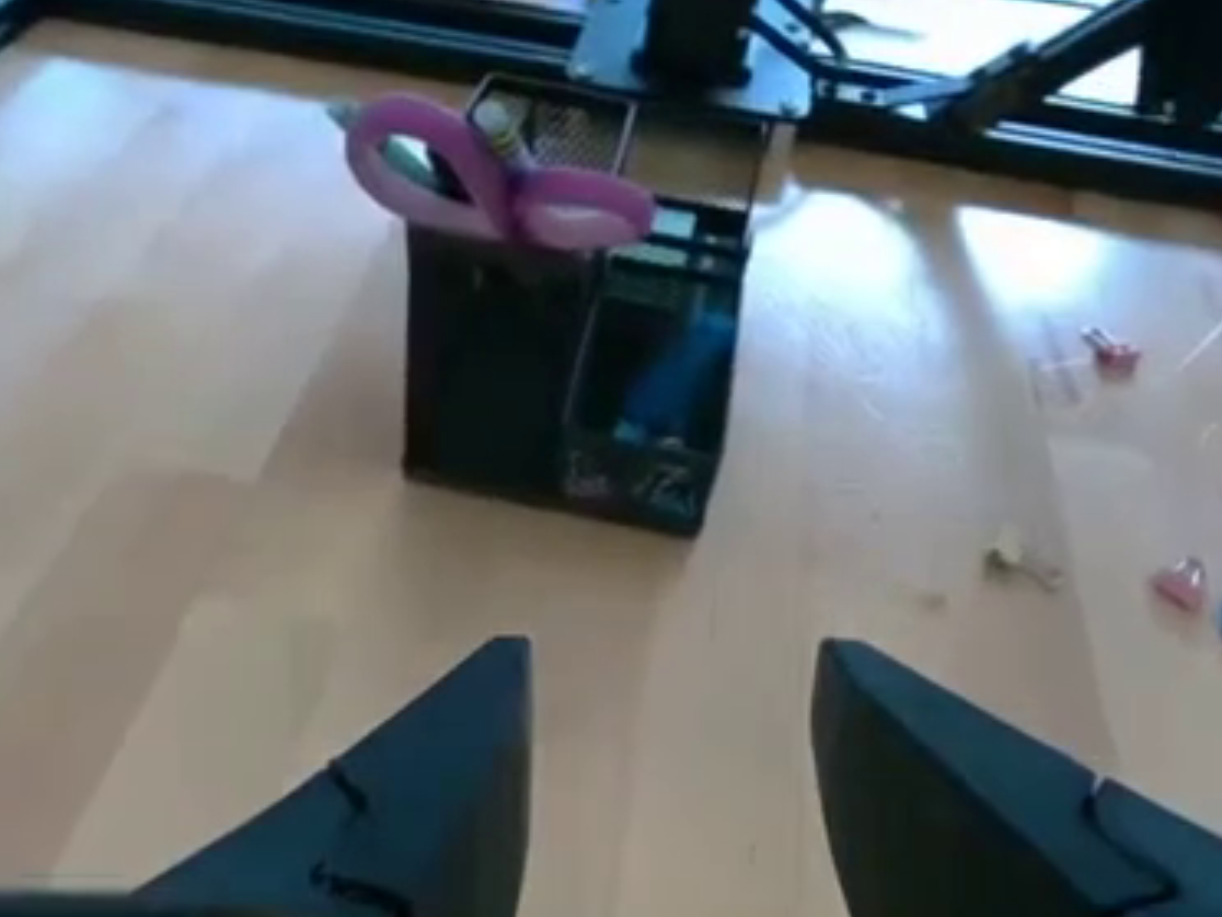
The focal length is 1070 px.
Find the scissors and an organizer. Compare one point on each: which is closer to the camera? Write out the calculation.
Scissors: pixel (540, 205), depth: about 26.5 cm
Organizer: pixel (569, 346), depth: about 32.2 cm
Comparison: 26.5 < 32.2
Closer to the camera: scissors
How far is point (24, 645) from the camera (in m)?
0.309
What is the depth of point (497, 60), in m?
0.569
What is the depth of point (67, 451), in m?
0.364
